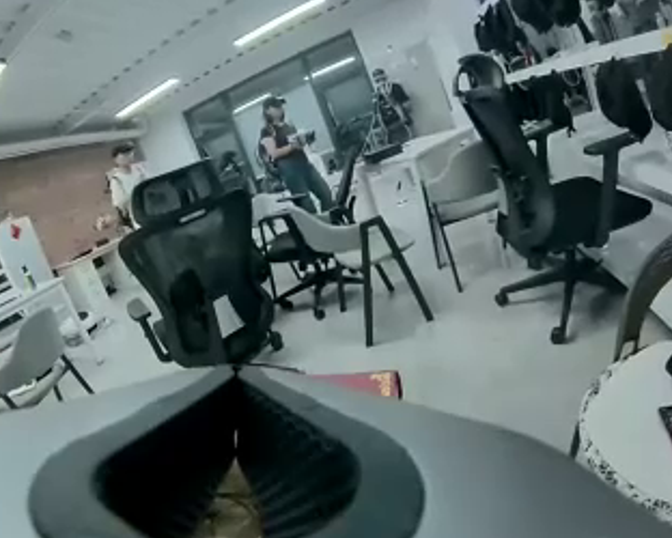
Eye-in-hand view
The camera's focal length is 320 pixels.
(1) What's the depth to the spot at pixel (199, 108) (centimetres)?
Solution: The spot at pixel (199, 108) sits about 373.6 centimetres away.
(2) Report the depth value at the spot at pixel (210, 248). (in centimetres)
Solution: I'd say 112.0 centimetres.
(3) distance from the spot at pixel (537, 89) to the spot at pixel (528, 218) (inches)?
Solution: That's roughly 25.4 inches.
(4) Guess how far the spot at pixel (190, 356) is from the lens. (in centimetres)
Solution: Maybe 118.3 centimetres.
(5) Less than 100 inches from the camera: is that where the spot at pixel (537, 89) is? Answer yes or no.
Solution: yes
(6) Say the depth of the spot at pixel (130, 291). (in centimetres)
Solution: 402.2 centimetres from the camera.
